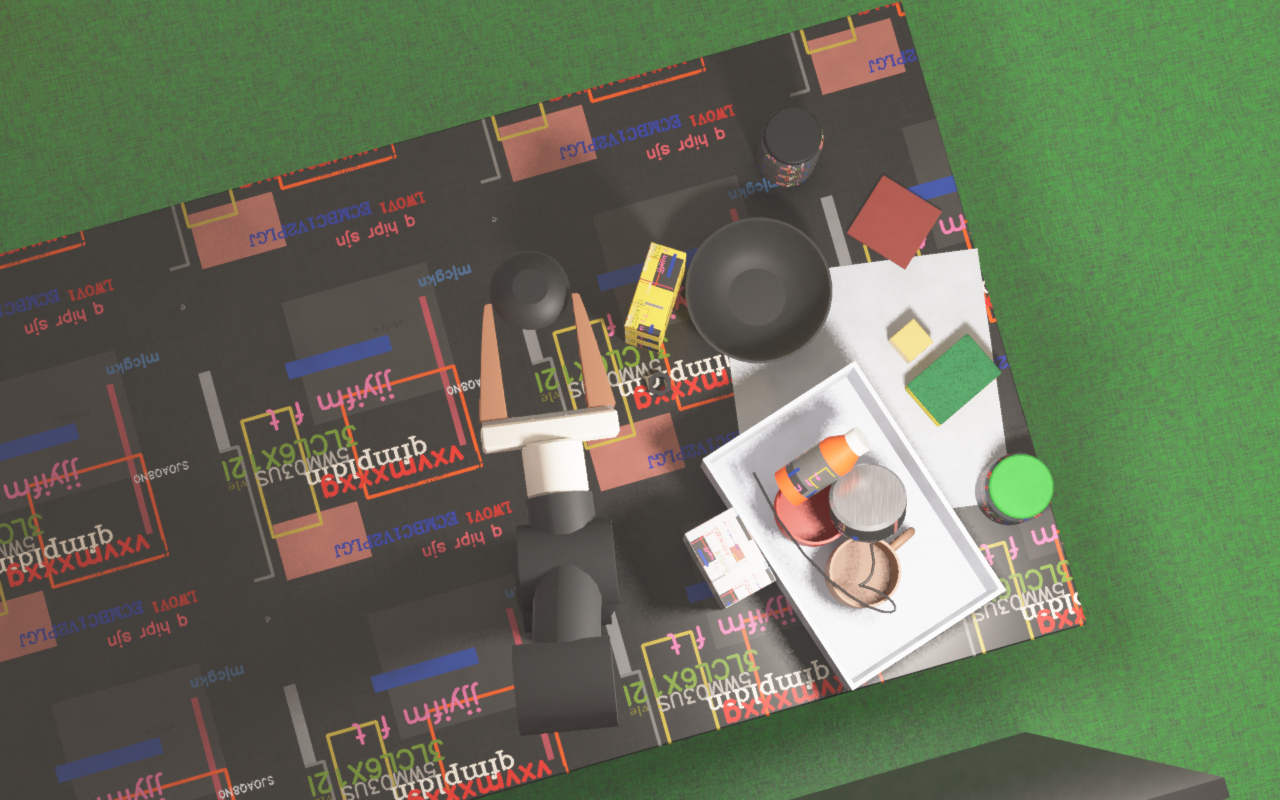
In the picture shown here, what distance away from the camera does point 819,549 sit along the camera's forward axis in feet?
10.393

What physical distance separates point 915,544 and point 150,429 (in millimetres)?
882

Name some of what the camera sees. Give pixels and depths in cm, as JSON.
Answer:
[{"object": "sponge", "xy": [952, 380], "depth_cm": 315.0}, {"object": "nut", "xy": [653, 378], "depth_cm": 317.5}]

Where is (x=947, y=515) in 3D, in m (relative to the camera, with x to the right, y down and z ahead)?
(0.340, 0.128, 3.085)

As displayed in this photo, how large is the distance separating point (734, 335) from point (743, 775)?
1073 mm

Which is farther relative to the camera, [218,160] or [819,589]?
[218,160]

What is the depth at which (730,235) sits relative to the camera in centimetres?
316.4

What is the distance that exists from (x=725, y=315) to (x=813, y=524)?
0.850 ft

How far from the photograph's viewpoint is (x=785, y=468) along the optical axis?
3.064 m

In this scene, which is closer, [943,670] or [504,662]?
[504,662]

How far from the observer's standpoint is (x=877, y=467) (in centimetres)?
306.9

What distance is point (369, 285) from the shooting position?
125.93 inches

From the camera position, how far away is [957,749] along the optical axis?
4.058 meters

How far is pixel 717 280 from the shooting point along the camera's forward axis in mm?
3188

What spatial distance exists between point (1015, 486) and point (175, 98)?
1640mm

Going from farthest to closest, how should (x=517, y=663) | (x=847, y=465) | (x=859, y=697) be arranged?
1. (x=859, y=697)
2. (x=847, y=465)
3. (x=517, y=663)

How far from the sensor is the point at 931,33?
4150mm

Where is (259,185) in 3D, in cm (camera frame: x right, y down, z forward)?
(-43.8, -24.7, 320.9)
